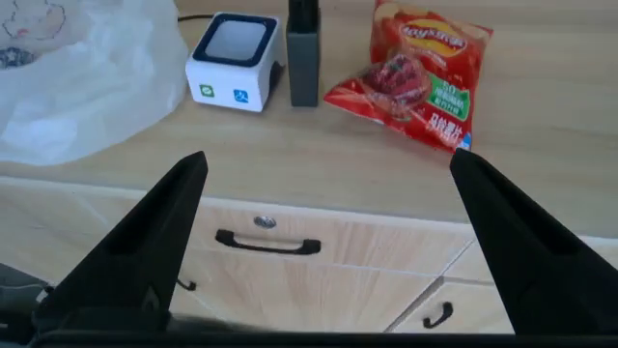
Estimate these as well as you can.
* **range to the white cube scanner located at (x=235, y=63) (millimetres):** 374
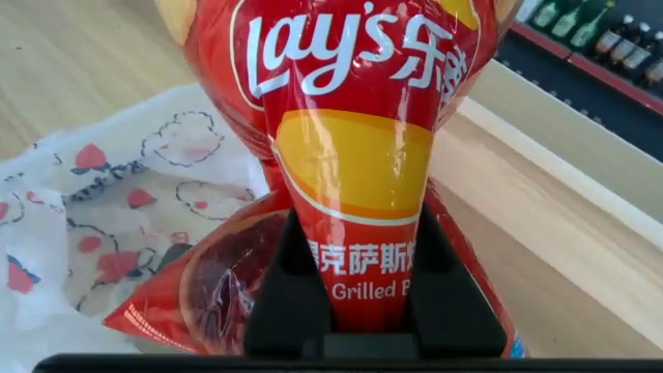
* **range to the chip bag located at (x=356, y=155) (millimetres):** 63
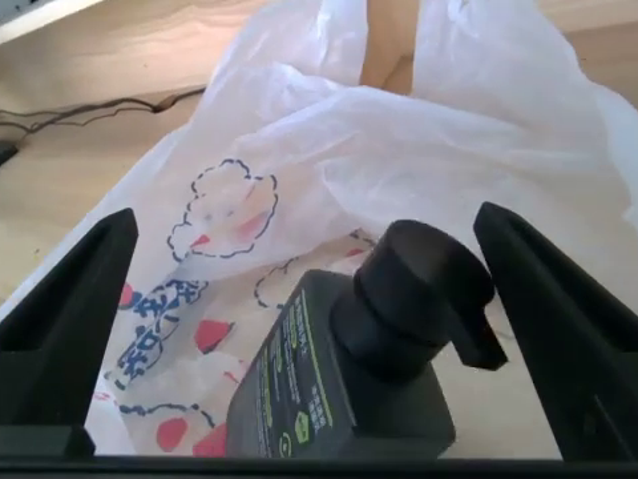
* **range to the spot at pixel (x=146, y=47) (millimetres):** 610
